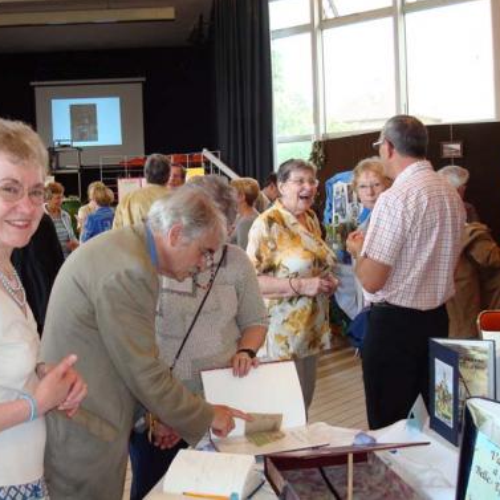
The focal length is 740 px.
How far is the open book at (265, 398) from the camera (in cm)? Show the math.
Edge pixels: (217, 448), (327, 432)
Physical size ~ 27.9 cm
Apparent size = sqrt((327 - 217)**2 + (448 - 432)**2) = 111 px
Distance from the camera = focal length * physical size / apparent size = 740 * 27.9 / 111 = 186.0 cm
